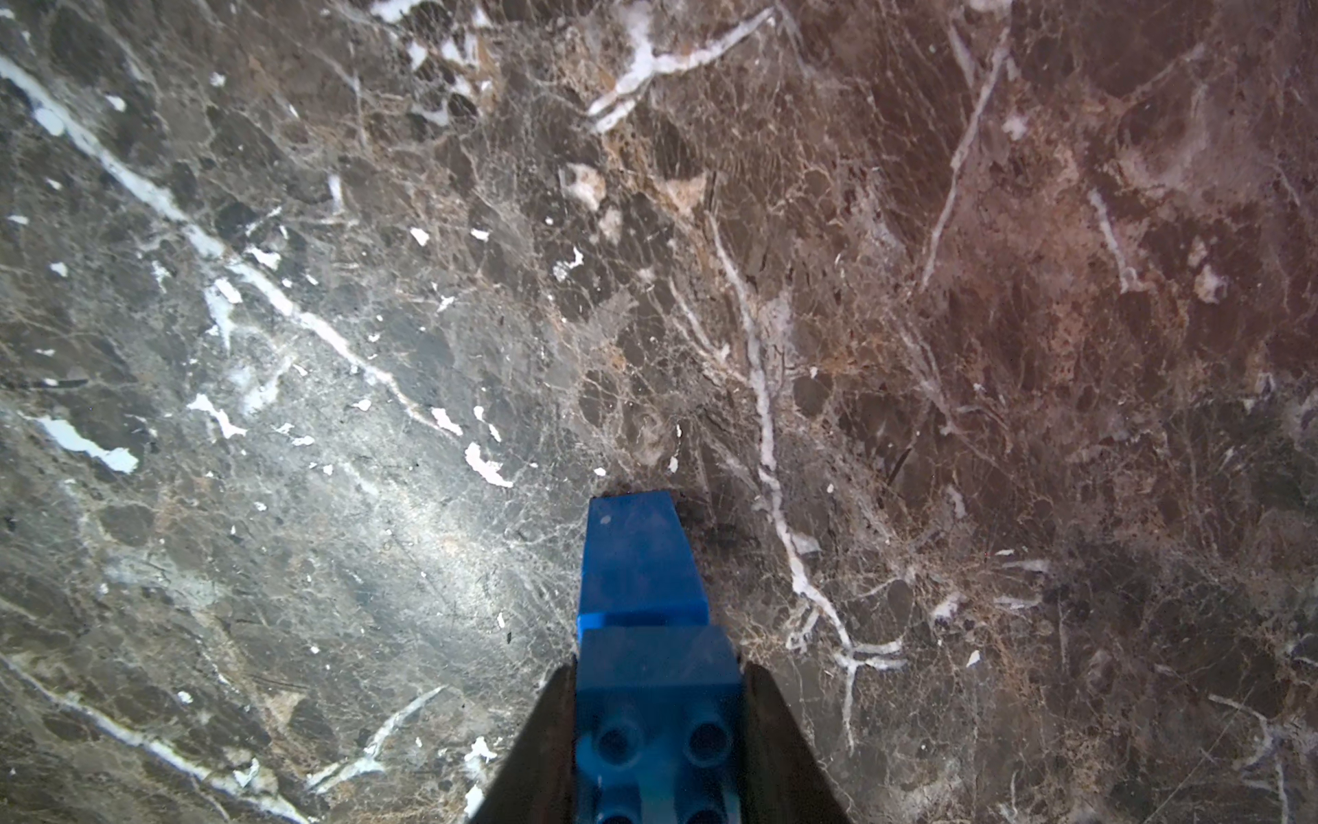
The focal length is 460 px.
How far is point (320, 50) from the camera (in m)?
0.146
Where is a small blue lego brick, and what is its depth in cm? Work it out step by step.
Position in the image: (642, 588)
Endpoints: (582, 570), (692, 556)
Apparent size = sqrt((692 - 582)^2 + (570 - 556)^2) = 111 px
Real size ≈ 3.2 cm
Distance = focal length * real size / apparent size = 460 * 3.2 / 111 = 13.3 cm
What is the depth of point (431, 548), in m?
0.180
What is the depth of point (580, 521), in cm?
18.4
